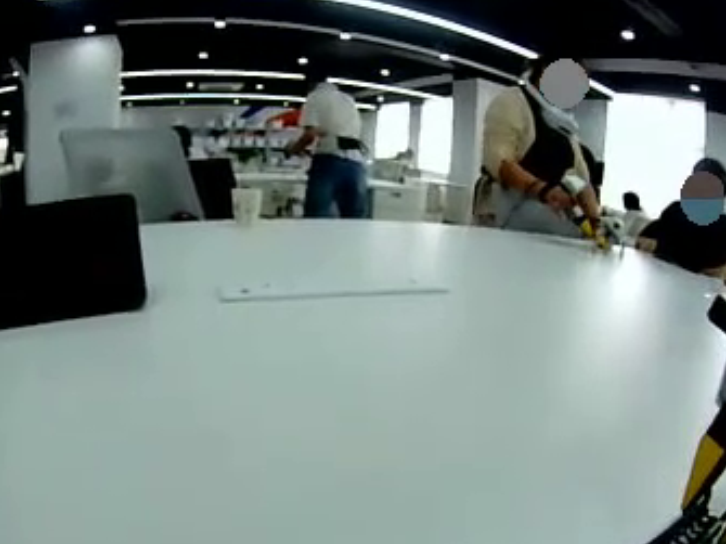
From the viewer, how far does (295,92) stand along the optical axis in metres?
5.713

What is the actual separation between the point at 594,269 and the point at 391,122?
516.7 centimetres

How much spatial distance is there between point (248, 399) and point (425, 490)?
14.3 centimetres

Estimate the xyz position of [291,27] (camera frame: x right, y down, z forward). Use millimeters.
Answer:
(-661, -2736, 4506)

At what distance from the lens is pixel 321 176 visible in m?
2.816

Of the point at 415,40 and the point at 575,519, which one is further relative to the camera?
the point at 415,40

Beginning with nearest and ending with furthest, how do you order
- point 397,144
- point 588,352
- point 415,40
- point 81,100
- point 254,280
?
1. point 588,352
2. point 254,280
3. point 81,100
4. point 415,40
5. point 397,144

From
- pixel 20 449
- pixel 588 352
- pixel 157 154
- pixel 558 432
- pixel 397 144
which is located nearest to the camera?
pixel 20 449

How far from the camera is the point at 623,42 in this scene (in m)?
3.951

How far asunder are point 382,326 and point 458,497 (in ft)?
0.848

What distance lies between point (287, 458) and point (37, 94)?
4.701 m

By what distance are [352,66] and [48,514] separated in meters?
6.326

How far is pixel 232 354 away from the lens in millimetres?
377

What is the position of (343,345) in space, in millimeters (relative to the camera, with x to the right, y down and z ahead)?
(-18, 67, 417)

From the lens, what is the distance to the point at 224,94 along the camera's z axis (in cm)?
541.7

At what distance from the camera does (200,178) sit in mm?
2182

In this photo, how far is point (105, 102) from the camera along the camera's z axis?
377.7 cm

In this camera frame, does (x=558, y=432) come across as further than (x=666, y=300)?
No

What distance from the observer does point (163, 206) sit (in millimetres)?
1242

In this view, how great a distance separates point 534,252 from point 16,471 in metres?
1.105

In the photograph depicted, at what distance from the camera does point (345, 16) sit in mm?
4405

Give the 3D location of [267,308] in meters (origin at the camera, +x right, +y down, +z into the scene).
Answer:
(-0.105, 0.040, 0.496)
